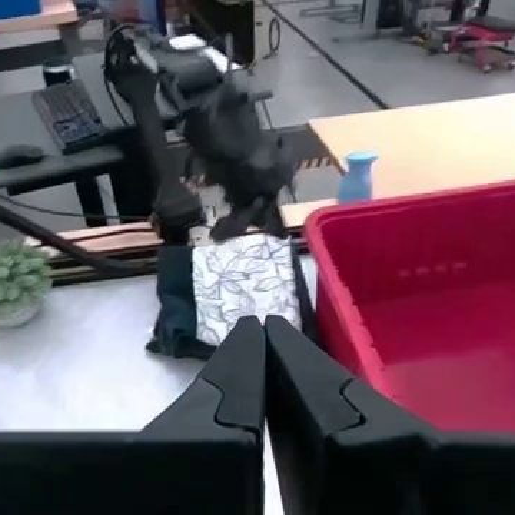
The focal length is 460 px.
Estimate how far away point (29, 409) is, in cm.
70.3
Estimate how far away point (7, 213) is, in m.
0.783
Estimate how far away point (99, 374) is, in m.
0.746
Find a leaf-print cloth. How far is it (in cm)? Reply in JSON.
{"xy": [243, 278], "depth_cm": 76.3}
